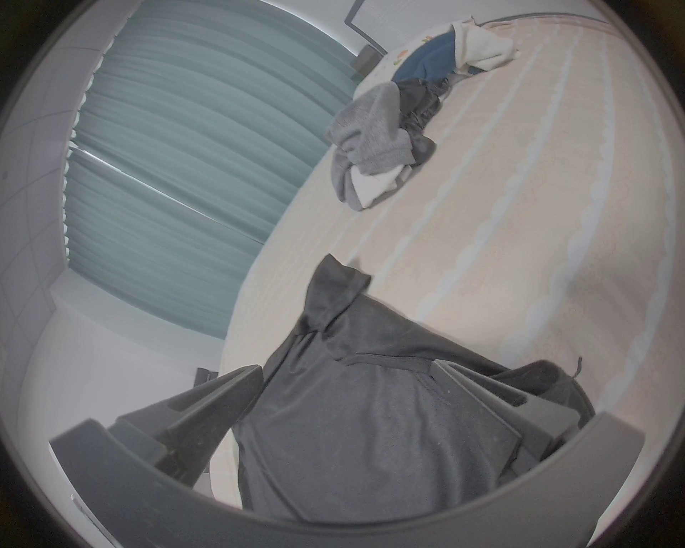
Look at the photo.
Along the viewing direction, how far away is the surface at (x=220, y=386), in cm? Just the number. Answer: 6.1
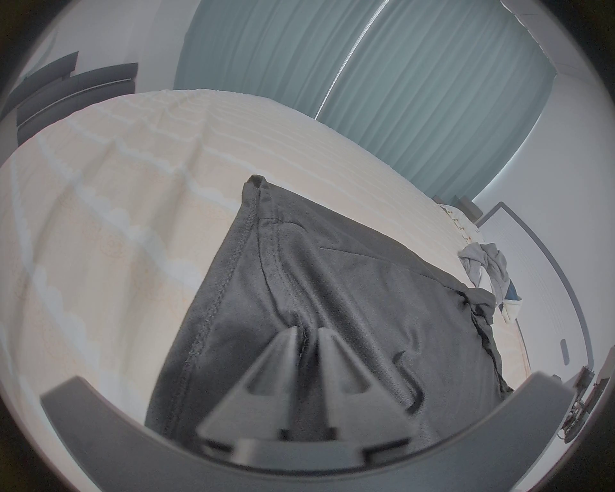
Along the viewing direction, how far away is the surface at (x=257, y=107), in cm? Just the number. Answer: 50.5
